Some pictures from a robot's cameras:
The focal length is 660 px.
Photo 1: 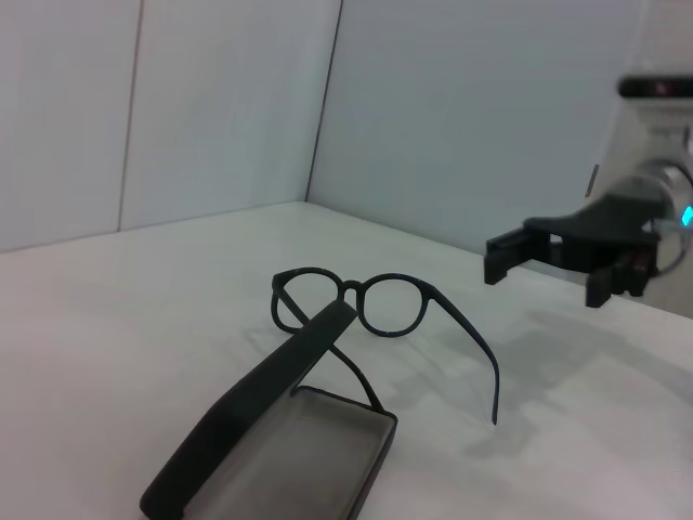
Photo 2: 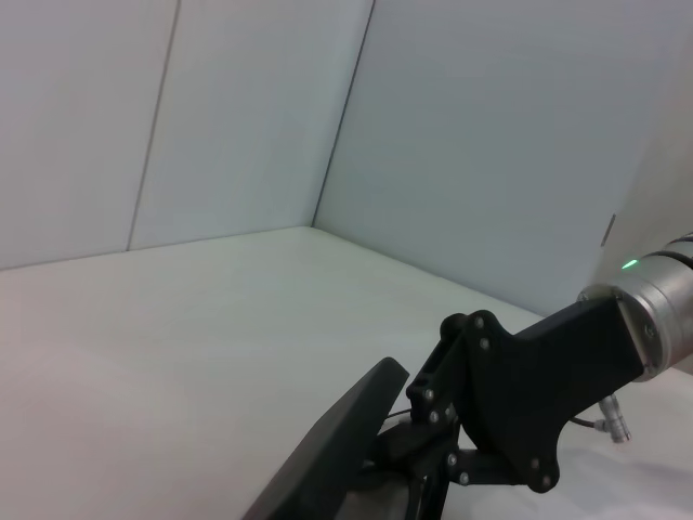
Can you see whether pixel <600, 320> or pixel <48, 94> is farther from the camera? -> Pixel <48, 94> is the more distant one.
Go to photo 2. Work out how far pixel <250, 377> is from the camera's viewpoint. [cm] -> Somewhere near 47.1 centimetres.
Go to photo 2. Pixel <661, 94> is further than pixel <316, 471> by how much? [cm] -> About 55.7 centimetres.
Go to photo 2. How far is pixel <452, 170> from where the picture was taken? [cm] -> Looks like 90.6 centimetres.
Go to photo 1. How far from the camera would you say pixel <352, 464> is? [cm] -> Roughly 37.0 centimetres from the viewpoint.
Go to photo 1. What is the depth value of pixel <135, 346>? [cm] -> Maybe 45.7 centimetres.
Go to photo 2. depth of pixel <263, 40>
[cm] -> 70.9 centimetres, roughly.
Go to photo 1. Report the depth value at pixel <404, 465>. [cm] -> Around 38.3 centimetres.
